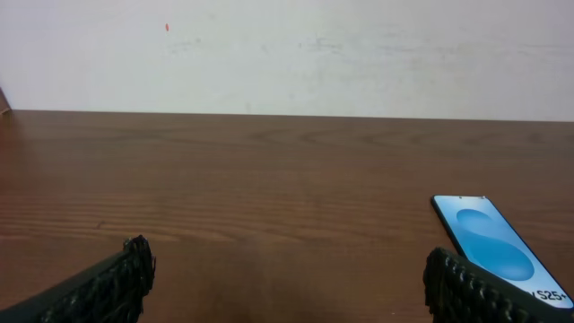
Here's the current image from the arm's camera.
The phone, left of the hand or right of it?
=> right
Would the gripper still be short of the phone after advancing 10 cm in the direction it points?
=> yep
